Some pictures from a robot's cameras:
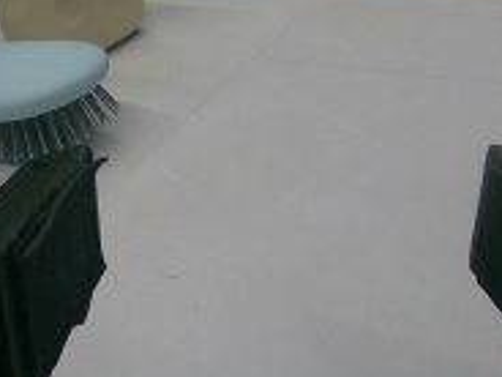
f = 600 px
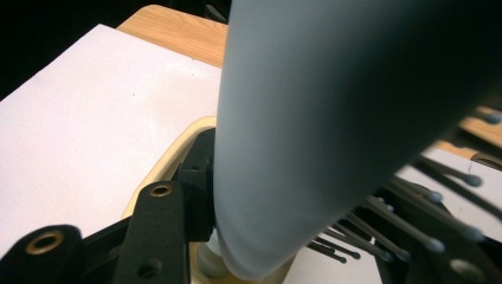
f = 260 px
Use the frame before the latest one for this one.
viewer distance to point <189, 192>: 24.8 cm.
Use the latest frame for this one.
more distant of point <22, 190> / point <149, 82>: Point <149, 82>.
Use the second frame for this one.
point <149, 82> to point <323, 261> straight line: 28.1 cm.
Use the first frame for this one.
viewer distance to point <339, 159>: 26.0 cm.
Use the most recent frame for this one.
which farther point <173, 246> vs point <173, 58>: Point <173, 58>.
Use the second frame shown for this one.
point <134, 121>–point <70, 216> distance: 11.4 cm.
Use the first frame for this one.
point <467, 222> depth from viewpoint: 21.7 cm.
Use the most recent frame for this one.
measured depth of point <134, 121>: 29.4 cm.
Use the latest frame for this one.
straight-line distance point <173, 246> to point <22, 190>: 30.4 cm.
